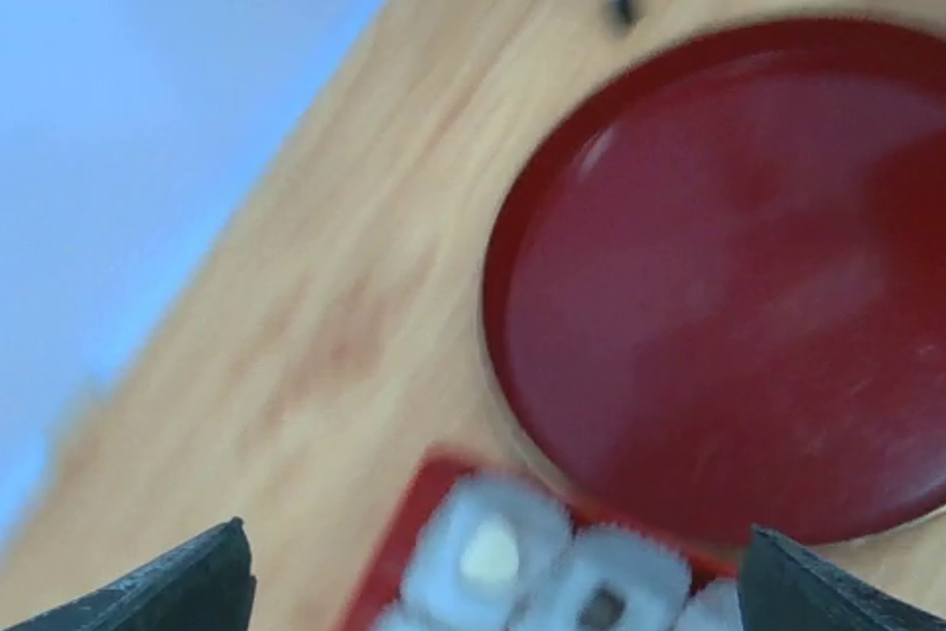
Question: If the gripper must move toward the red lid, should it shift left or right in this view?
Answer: right

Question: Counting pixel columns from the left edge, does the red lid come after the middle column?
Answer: yes

